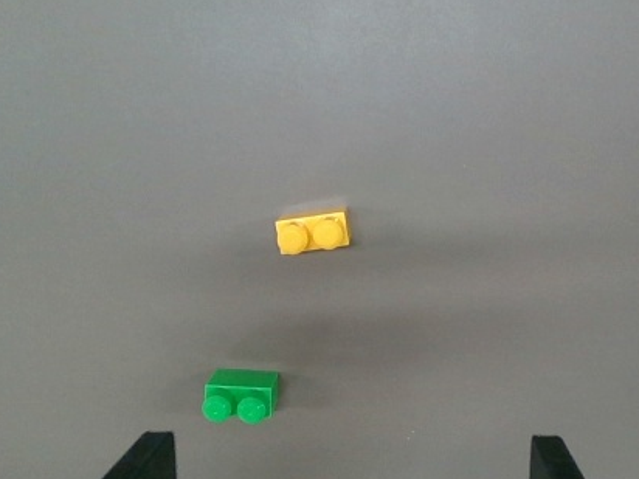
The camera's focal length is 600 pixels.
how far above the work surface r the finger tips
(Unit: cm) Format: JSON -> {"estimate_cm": 41.4}
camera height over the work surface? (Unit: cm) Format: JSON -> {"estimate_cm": 56.5}
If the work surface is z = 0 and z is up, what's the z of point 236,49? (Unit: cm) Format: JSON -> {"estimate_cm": 0.0}
